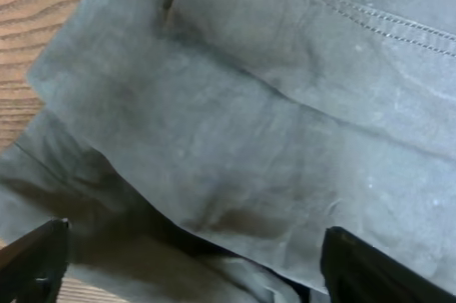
How far must you still advance to be level with the grey cloth at column 280, row 77? Give it in centimeters. Just the number.
Answer: 11.2
How big is the sideways gap from the hand to the grey cloth at column 280, row 77, and which way? Give it in centimeters.
Answer: right 4.9
Figure out if the end effector must move up or down in its own image frame to point at the grey cloth at column 280, row 77.
Answer: up
